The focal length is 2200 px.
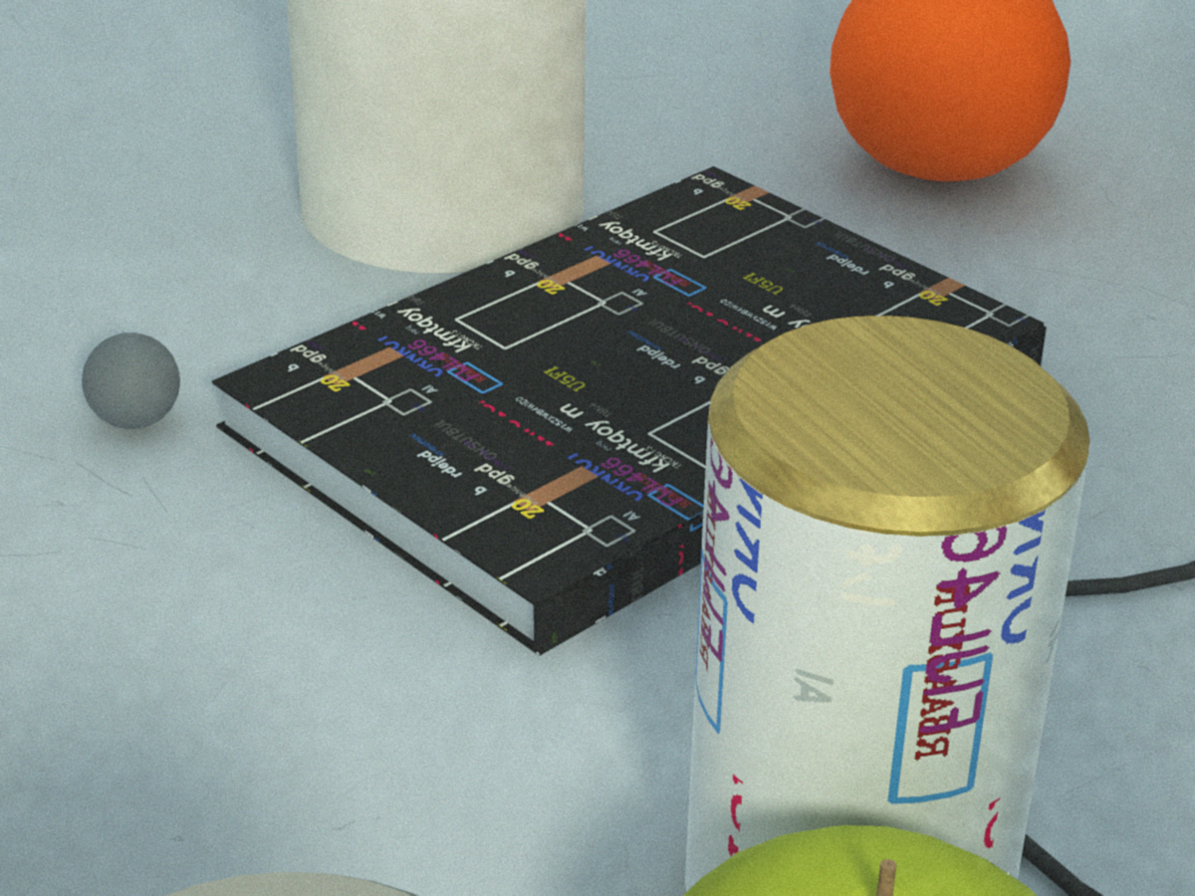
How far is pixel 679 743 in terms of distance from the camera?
0.489 meters

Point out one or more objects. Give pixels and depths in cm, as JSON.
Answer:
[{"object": "ball", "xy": [130, 380], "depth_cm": 57.4}]

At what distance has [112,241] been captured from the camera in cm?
67.7

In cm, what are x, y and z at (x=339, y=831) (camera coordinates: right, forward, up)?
(-5.5, 46.5, -8.1)

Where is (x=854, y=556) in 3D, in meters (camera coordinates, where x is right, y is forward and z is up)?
(0.042, 0.361, -0.018)

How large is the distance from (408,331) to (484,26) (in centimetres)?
9.1

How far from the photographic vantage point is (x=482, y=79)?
2.071 feet

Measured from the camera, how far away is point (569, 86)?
2.153 ft

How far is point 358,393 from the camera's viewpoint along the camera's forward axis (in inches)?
22.81

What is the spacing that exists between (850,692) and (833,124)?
1.337 feet

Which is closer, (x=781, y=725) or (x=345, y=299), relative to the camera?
(x=781, y=725)

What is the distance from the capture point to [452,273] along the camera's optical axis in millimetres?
664

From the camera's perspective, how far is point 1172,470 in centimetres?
58.2

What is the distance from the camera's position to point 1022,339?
1.998 feet

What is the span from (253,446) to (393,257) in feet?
0.336

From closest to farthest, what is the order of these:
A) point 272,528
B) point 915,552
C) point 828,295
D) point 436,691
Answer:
point 915,552 < point 436,691 < point 272,528 < point 828,295

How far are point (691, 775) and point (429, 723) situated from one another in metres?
0.086

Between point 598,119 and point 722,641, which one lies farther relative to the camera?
point 598,119
